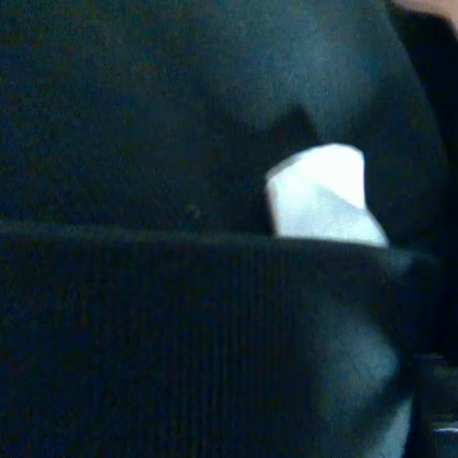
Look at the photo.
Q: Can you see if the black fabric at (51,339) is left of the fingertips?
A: yes
